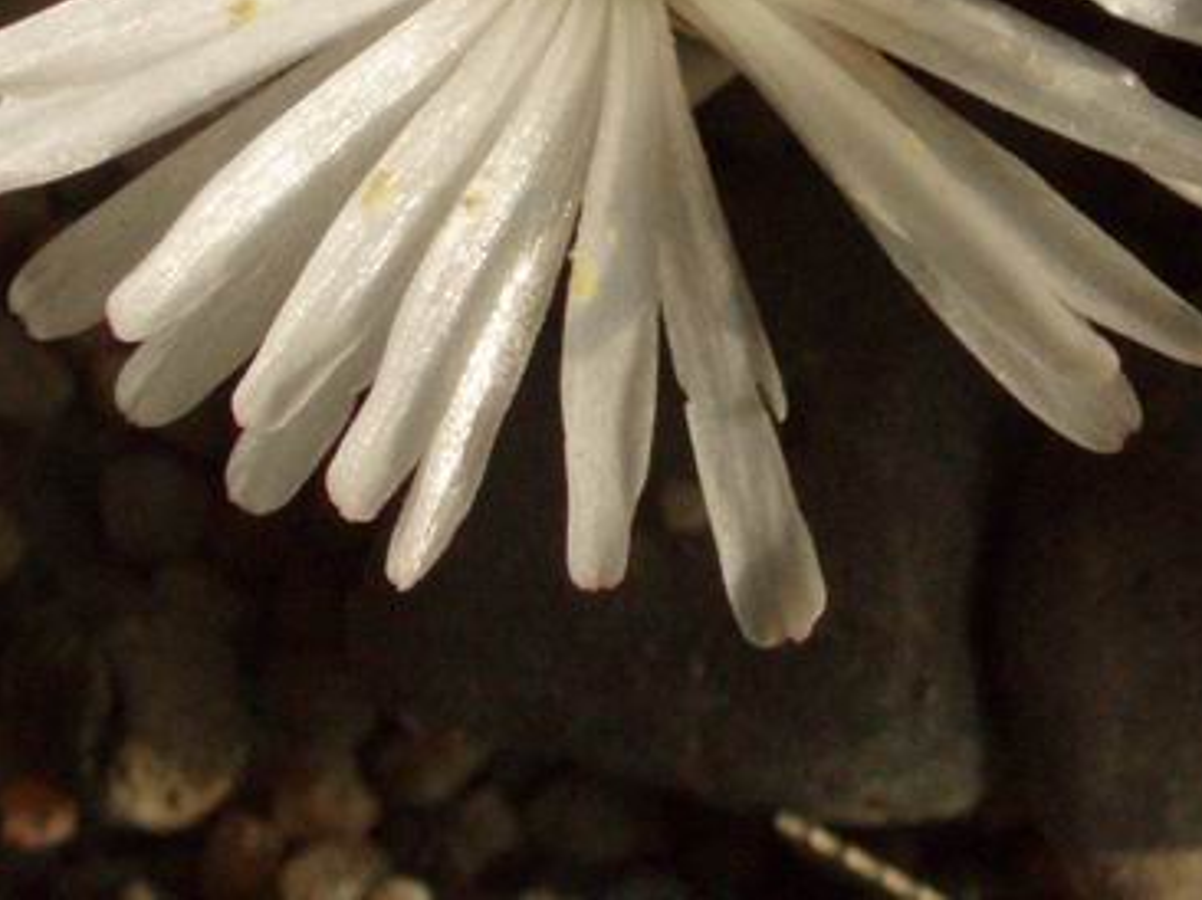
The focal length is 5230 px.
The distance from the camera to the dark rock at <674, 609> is 12.3 cm.
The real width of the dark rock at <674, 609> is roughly 1.3 cm.
